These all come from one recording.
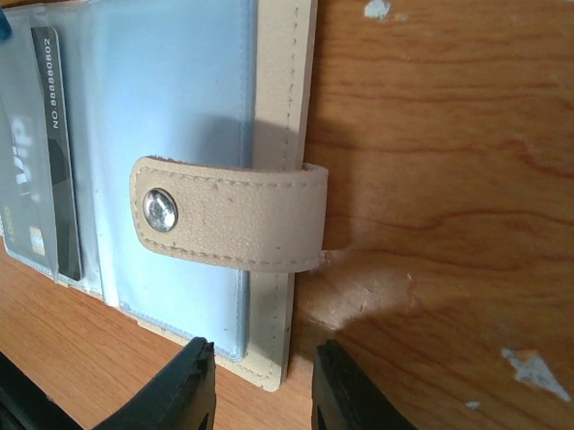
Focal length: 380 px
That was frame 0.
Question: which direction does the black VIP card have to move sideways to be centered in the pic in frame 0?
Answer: Right.

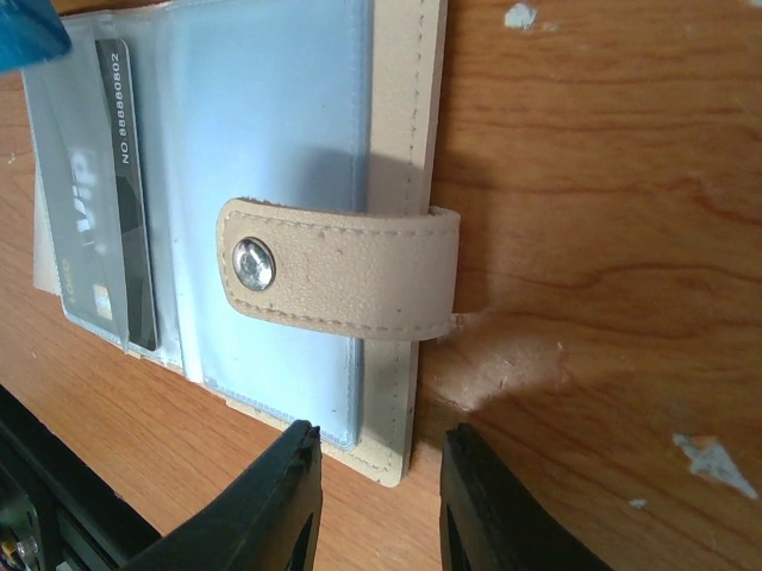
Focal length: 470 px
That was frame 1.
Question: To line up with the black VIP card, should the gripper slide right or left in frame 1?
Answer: Left.

